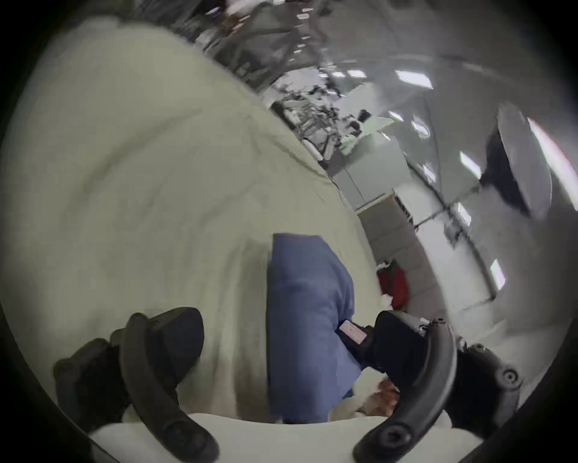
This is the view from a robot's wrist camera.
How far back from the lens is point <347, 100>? roughly 4.27 meters
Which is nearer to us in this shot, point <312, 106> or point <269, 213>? point <269, 213>
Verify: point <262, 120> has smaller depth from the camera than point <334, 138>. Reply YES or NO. YES
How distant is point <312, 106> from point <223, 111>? roughly 3.50 meters
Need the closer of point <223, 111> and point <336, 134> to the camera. point <223, 111>
